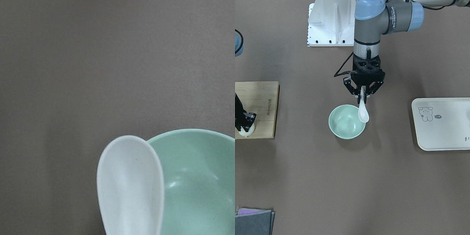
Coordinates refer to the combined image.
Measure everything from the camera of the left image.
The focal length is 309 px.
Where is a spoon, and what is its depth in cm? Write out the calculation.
Pixel: (129, 208)
Opposite edges: (102, 215), (163, 214)
Apparent size = √((163 − 102)² + (215 − 214)²) = 61 px
Real size ≈ 3.4 cm
Distance = focal length × real size ÷ apparent size = 309 × 3.4 ÷ 61 = 17.2 cm
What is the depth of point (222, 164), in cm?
25.1
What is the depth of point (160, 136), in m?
0.233
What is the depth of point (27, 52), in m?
0.328
